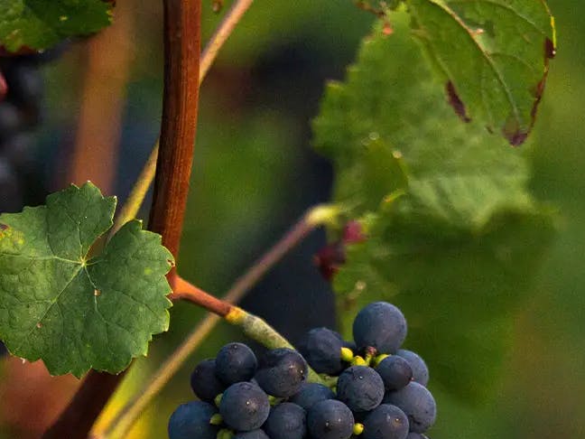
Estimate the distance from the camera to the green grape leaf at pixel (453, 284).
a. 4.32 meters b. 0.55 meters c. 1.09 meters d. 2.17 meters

b

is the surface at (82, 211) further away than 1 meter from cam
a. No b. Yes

a

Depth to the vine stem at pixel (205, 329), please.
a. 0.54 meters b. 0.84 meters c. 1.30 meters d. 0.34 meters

a

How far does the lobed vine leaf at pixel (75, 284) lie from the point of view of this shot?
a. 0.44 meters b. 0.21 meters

a

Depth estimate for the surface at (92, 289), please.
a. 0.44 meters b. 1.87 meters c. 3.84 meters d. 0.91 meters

a

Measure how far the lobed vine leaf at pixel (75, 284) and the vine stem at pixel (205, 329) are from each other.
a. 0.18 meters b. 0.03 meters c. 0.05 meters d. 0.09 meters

d

